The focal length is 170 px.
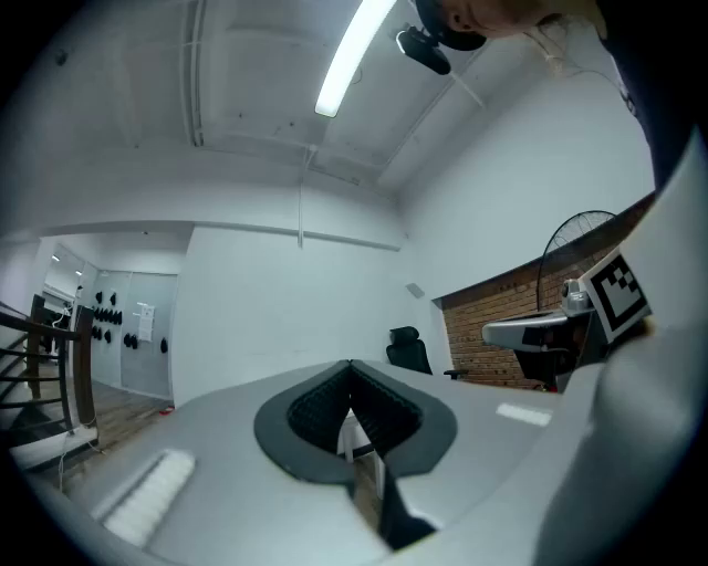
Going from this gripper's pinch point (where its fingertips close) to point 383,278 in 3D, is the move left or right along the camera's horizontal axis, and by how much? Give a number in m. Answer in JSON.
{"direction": "right", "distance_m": 0.338}

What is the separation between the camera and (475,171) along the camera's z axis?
136.9cm

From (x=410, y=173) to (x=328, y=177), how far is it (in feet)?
4.053

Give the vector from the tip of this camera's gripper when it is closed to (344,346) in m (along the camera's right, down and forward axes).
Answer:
(-0.077, 0.516, 1.283)

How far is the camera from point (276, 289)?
1321 mm

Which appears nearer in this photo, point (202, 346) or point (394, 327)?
point (202, 346)

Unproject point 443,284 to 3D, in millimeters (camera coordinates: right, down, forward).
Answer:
(999, 38, 1710)

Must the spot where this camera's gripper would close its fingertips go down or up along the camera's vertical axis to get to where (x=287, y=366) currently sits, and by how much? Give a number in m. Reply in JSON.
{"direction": "down", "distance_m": 0.600}

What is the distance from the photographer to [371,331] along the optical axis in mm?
1552

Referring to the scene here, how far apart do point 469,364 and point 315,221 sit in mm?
2214

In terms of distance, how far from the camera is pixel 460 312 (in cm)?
162.1

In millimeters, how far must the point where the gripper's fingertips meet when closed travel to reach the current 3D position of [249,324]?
1328

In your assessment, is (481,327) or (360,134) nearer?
(481,327)

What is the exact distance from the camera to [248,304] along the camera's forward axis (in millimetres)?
1182

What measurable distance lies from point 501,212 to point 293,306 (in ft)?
6.758

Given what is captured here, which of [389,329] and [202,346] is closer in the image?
[202,346]

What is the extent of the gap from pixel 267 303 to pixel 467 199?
2200 mm

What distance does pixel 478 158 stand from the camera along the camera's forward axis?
1.315m

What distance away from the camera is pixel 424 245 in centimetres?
197.6

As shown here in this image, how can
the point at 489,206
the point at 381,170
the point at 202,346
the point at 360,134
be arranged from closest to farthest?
the point at 202,346, the point at 489,206, the point at 360,134, the point at 381,170

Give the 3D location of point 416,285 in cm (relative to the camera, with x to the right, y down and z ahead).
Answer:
(73.4, 5.2, 184.2)

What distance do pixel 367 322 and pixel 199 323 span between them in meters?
1.421

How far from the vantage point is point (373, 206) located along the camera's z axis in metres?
2.168

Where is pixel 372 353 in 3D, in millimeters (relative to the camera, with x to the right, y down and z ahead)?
(183, 671, 1474)

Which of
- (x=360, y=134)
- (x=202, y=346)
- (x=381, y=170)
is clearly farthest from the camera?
(x=381, y=170)

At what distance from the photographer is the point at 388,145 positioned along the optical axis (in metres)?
1.857

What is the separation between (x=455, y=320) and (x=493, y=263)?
2.429 ft
